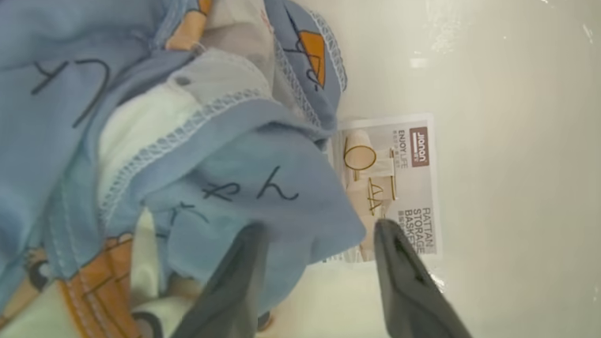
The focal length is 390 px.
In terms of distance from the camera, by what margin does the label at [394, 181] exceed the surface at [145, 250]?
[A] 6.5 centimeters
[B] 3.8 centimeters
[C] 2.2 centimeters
B
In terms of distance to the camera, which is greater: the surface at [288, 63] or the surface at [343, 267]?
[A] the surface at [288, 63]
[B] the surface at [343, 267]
B
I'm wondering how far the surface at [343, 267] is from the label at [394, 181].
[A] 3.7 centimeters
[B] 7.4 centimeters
A
